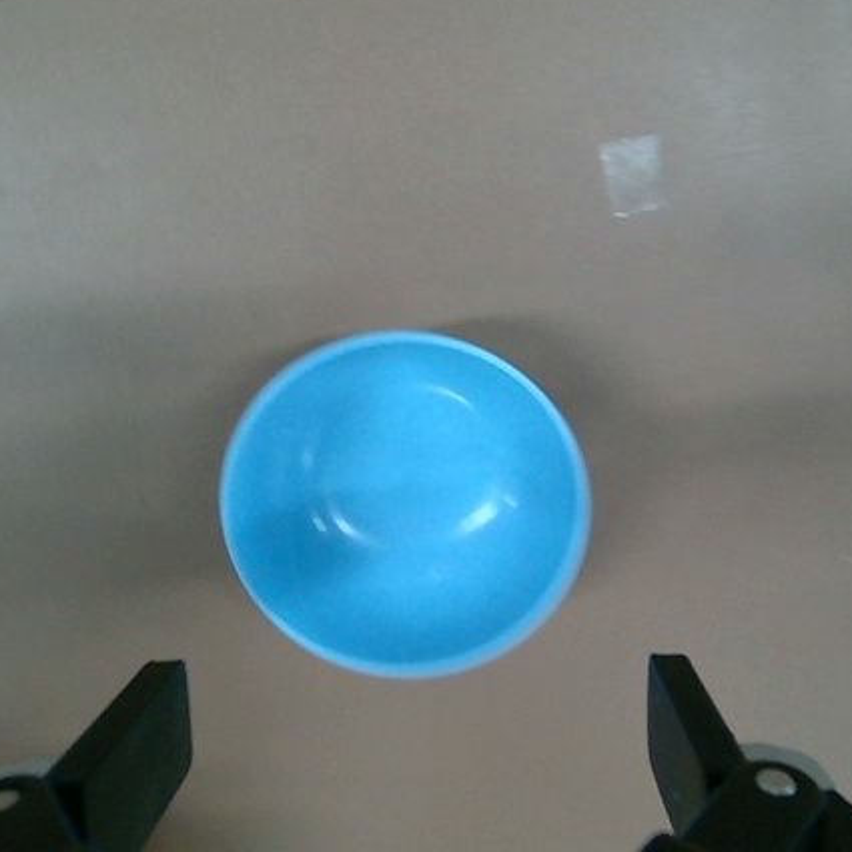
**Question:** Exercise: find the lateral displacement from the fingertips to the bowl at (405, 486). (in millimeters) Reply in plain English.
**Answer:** With respect to the gripper tips, the lateral displacement of the bowl at (405, 486) is 18 millimeters left.

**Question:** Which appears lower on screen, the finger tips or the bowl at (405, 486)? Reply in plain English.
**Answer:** The finger tips are lower in the frame.

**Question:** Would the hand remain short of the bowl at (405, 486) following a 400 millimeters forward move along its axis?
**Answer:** No.

